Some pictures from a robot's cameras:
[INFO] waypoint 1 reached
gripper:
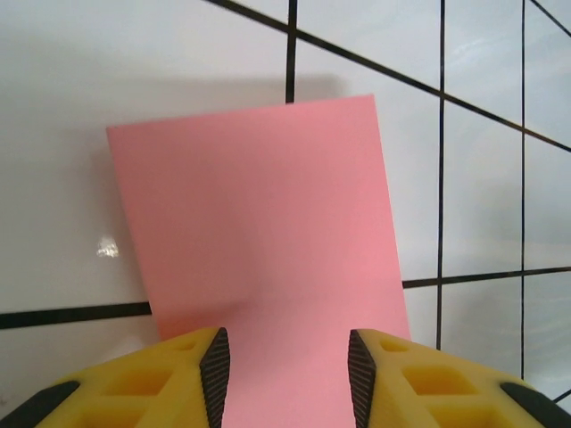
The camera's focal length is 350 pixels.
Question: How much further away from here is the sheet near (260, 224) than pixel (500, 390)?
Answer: 5.1 centimetres

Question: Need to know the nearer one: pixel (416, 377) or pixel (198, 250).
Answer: pixel (416, 377)

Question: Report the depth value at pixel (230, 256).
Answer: 10.7 centimetres

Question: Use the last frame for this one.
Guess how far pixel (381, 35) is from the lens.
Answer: 16.2 centimetres

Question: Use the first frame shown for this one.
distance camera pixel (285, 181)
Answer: 11.5 centimetres

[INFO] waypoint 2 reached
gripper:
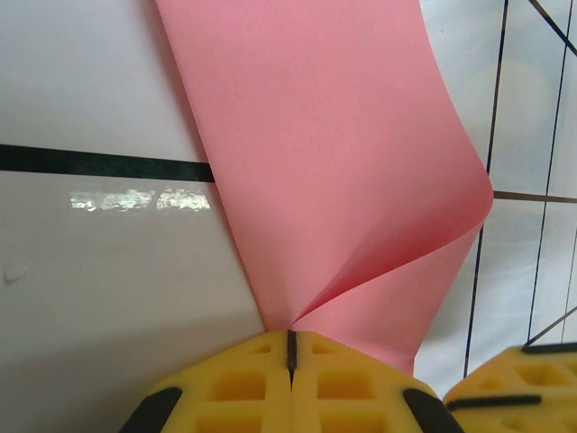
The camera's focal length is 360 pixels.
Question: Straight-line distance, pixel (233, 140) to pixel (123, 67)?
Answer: 2.5 centimetres

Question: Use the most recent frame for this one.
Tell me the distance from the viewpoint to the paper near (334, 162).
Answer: 9.8 centimetres

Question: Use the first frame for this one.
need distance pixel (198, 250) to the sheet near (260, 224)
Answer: 2.1 centimetres

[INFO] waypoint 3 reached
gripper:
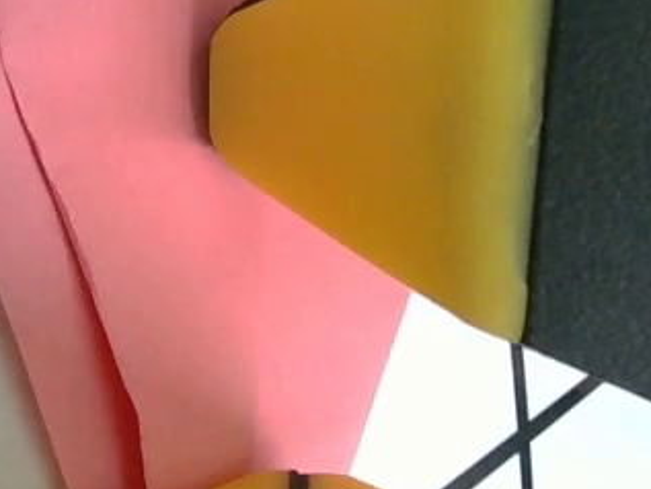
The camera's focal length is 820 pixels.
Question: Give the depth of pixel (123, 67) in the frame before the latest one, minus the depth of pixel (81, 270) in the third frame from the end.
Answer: -3.0 centimetres

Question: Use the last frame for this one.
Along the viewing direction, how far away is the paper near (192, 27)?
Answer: 8.6 centimetres

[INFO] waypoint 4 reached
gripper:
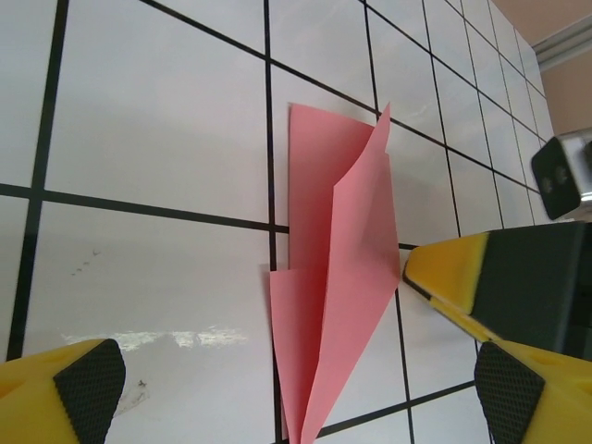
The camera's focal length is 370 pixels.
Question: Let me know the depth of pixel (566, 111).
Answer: 66.6 centimetres

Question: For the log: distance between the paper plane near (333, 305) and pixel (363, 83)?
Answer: 16.5 centimetres

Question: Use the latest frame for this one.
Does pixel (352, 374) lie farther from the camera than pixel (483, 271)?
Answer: yep

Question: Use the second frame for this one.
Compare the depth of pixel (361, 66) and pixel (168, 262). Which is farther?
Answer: pixel (361, 66)

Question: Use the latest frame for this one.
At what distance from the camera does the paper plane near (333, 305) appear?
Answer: 20.1 centimetres

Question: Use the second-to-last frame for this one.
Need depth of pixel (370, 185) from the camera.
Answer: 7.1 centimetres

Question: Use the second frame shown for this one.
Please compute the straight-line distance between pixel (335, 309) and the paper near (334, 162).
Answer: 4.2 centimetres

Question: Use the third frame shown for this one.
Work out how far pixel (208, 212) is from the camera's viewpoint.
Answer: 8.9 centimetres

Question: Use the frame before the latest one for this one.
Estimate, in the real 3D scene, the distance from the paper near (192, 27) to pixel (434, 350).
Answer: 6.2 centimetres

